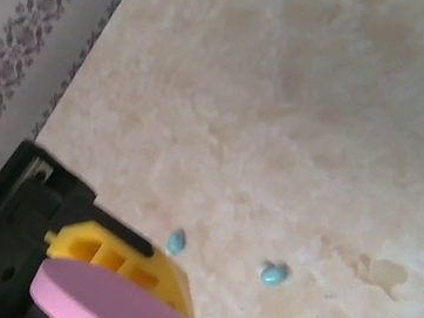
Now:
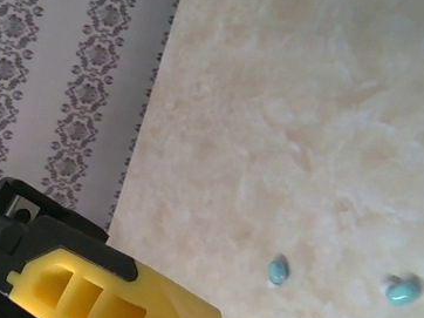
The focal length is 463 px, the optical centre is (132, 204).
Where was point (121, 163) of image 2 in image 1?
[38, 114]
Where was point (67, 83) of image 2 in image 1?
[7, 19]
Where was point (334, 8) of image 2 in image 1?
[273, 33]
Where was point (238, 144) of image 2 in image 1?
[163, 125]
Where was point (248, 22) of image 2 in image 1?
[198, 20]
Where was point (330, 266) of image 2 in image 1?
[221, 246]
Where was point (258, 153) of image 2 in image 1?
[180, 137]
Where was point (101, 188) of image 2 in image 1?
[13, 132]
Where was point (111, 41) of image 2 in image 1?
out of view
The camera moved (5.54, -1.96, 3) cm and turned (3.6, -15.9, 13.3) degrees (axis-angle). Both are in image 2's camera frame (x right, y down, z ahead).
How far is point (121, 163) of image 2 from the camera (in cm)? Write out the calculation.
In image 1: (38, 114)
Lens distortion: small
Without the rotation = (38, 114) rotated by (-3.6, 15.9, -13.3) degrees = (153, 154)
Disparity in x = 153 − 121 = 32 px
Pixels from centre = 153 − 132 = 21 px
Depth = (focal length × move right − pixels from centre × move ahead) / disparity = (463 × 5.54 − 21 × 3) / 32 = (2565.02 − 63) / 32 = 2502.02 / 32 = 78.2 cm
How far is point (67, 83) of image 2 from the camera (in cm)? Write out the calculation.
In image 1: (7, 19)
Lens distortion: small
Without the rotation = (7, 19) rotated by (-3.6, 15.9, -13.3) degrees = (105, 76)
Disparity in x = 105 − 67 = 38 px
Pixels from centre = 105 − 132 = -27 px
Depth = (focal length × move right − pixels from centre × move ahead) / disparity = (463 × 5.54 − (-27) × 3) / 38 = (2565.02 − (-81)) / 38 = 2646.02 / 38 = 69.6 cm
